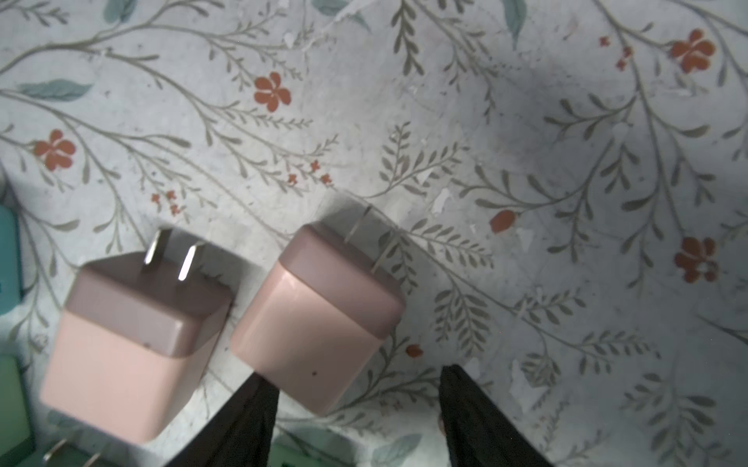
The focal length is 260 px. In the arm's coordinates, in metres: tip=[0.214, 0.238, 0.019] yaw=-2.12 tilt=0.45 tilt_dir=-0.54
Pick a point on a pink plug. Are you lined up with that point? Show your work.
Pink plug: at (320, 320)
Where the gripper would land: (367, 361)
Error right in the image ≈ -0.015 m
Error up in the image ≈ 0.025 m
Image right, in the arm's axes = (cos(yaw), sin(yaw)) = (cos(-2.12), sin(-2.12)) = (-0.522, -0.853)
Image up, in the arm's axes = (-sin(yaw), cos(yaw)) = (0.853, -0.522)
Move = error right * image right + error up * image up = -0.015 * (-0.522, -0.853) + 0.025 * (0.853, -0.522) = (0.029, 0.000) m
Target = tip + move = (0.214, 0.238) + (0.029, 0.000) = (0.243, 0.238) m
Distance to move = sqrt(0.029^2 + 0.000^2) = 0.029 m
Lined up (within 0.02 m)? 0.029 >= 0.02, so no
